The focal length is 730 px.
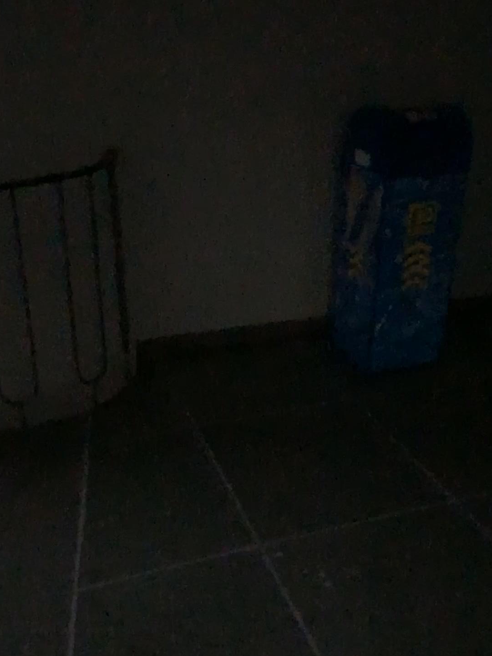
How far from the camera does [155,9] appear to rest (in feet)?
9.45

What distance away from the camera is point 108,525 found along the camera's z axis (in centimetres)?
225

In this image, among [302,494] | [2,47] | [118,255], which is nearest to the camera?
[302,494]

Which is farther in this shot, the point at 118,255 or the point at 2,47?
the point at 118,255

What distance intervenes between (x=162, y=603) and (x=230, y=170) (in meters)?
1.92

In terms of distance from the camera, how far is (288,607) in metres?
1.93

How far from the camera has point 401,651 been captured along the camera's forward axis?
1.78m

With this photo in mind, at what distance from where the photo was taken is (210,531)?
2.22 metres

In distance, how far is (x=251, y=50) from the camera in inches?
120

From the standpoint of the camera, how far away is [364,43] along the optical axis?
3192mm

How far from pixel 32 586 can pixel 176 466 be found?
68 cm

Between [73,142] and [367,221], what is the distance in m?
1.21

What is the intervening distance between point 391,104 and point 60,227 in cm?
156

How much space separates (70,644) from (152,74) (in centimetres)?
214

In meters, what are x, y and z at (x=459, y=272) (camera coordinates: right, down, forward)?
(1.11, -0.29, 3.81)

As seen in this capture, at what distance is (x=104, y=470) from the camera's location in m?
2.52

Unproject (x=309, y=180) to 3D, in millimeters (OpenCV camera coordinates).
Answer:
(289, -670, 3355)

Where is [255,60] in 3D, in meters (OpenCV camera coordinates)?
(0.04, -1.10, 3.08)

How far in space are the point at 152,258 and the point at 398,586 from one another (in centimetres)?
181

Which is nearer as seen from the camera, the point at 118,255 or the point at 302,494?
the point at 302,494

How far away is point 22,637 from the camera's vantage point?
72.2 inches

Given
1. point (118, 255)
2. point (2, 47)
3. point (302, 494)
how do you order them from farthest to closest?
point (118, 255) > point (2, 47) > point (302, 494)
